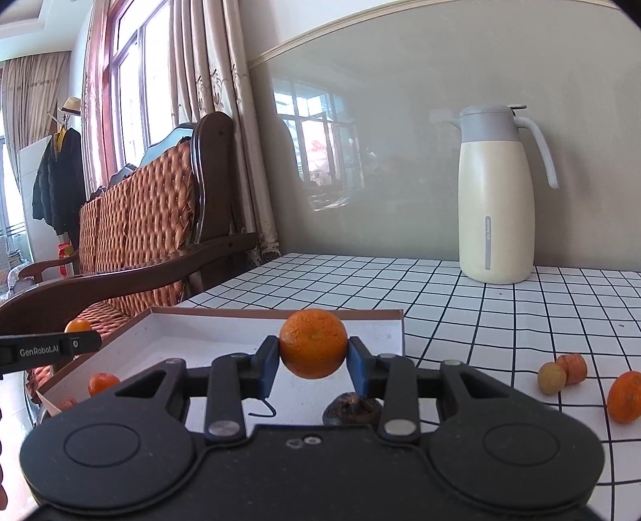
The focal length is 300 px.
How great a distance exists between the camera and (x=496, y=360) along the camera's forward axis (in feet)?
0.81

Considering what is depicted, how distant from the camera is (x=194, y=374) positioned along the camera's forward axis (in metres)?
0.09

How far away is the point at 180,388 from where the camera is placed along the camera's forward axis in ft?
0.25

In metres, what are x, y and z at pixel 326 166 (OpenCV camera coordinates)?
(0.028, -0.253, 0.679)

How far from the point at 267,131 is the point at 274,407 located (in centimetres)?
71.6

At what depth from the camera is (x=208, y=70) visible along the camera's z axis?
2.285ft

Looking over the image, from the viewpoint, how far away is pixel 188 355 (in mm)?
332

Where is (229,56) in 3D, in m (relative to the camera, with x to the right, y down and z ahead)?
(-0.242, -0.617, 0.661)

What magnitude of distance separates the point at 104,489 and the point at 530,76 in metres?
0.68

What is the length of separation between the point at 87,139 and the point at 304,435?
226.6 centimetres

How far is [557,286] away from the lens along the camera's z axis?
0.35 metres

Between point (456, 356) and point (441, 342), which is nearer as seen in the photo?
point (456, 356)

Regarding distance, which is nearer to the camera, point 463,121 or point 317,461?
point 317,461

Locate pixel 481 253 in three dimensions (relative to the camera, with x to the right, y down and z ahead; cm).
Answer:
(25.2, -3.0, 40.3)

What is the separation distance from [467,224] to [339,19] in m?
0.56

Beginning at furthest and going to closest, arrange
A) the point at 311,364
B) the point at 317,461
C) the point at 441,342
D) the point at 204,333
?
the point at 204,333 > the point at 441,342 > the point at 311,364 > the point at 317,461

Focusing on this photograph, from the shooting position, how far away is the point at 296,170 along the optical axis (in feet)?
2.40

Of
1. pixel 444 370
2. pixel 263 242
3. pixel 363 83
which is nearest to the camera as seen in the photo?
pixel 444 370

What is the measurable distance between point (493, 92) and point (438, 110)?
0.12 metres

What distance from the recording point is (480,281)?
425mm

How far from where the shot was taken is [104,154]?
5.055ft

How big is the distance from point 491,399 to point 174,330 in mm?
393

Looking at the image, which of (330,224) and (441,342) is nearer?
(441,342)
